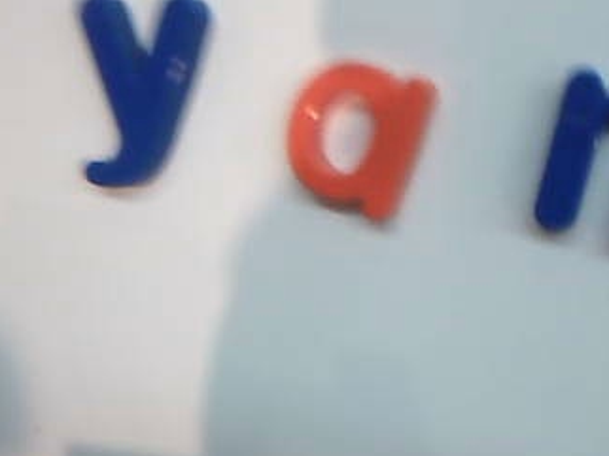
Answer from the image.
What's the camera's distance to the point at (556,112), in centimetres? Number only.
12.9
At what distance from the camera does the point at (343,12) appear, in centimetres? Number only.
14.1
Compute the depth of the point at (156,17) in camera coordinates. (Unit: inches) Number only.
6.0
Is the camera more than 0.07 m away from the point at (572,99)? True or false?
true
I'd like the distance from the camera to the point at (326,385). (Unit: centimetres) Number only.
14.8
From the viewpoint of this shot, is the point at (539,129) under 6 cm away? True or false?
false
